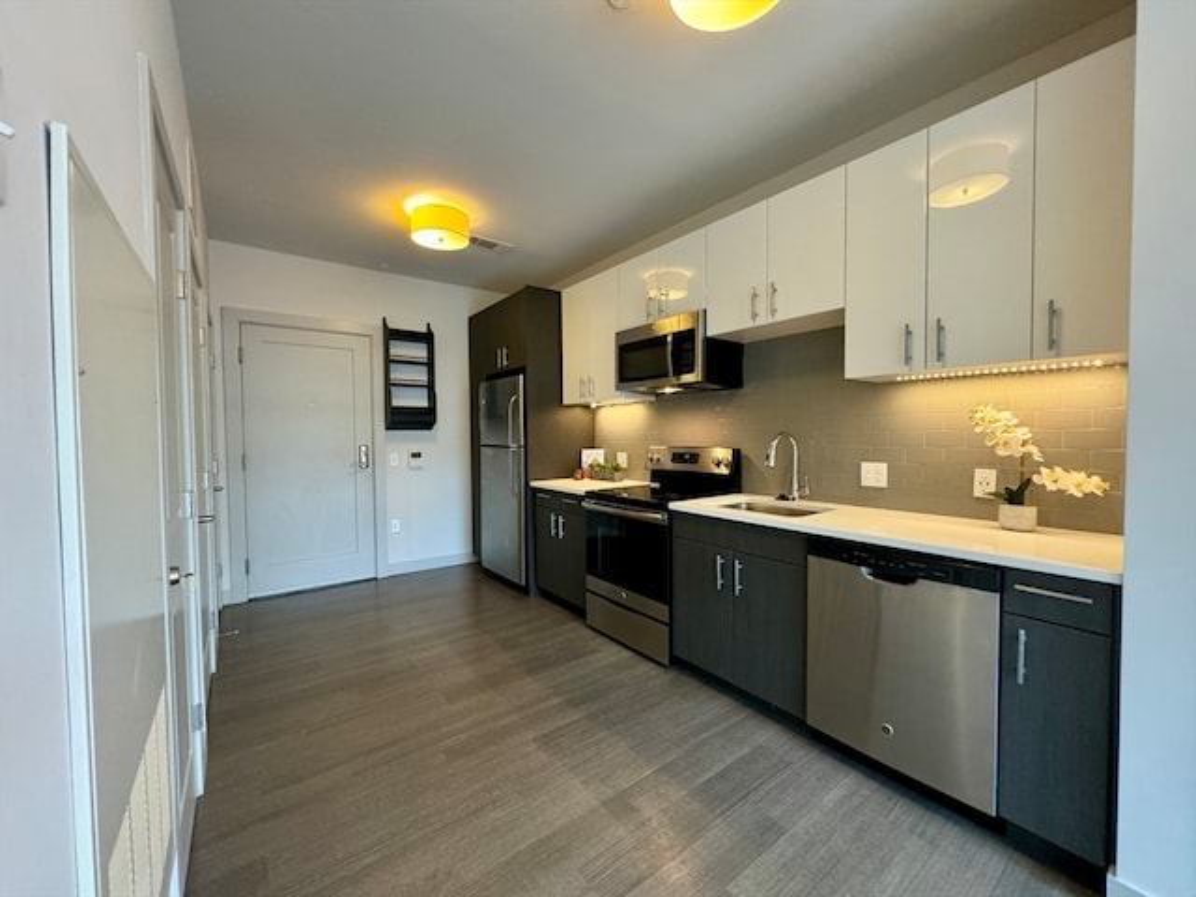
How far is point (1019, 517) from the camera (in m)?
1.869
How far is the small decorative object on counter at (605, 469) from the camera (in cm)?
400.8
